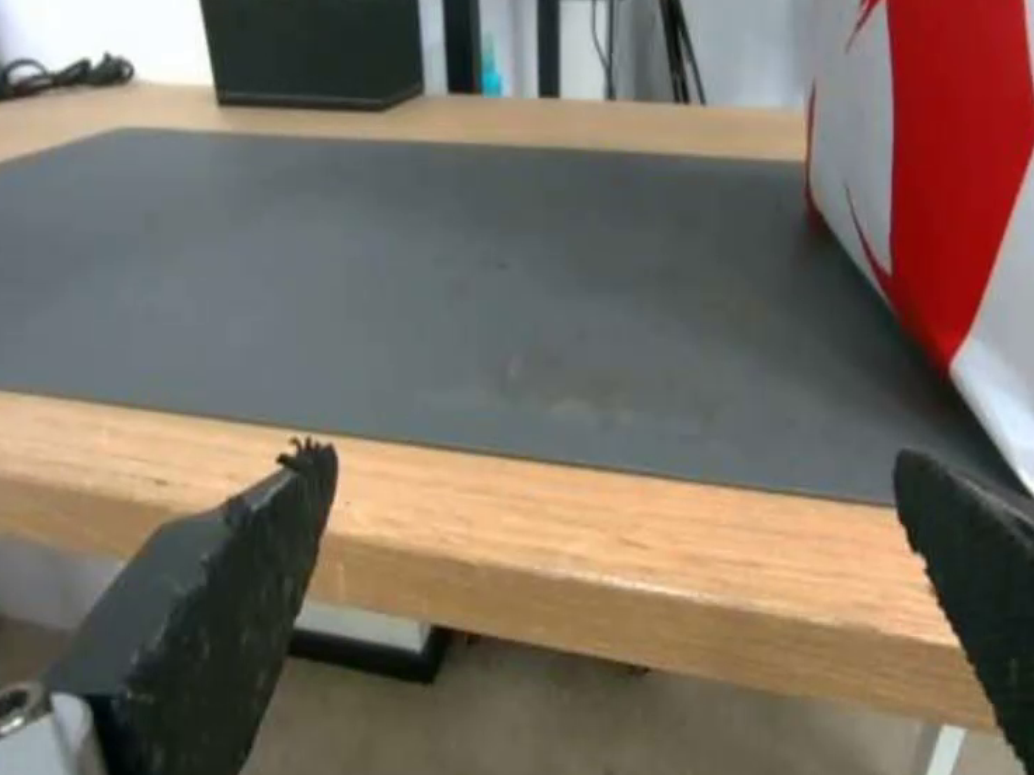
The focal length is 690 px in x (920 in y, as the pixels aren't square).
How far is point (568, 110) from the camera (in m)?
0.749
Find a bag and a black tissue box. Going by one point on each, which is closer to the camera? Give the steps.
Bag: at (1026, 126), depth ≈ 20.9 cm
Black tissue box: at (296, 42), depth ≈ 72.9 cm
Depths: 20.9 < 72.9
Closer to the camera: bag
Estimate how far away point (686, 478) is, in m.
0.250
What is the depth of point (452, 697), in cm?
121.3
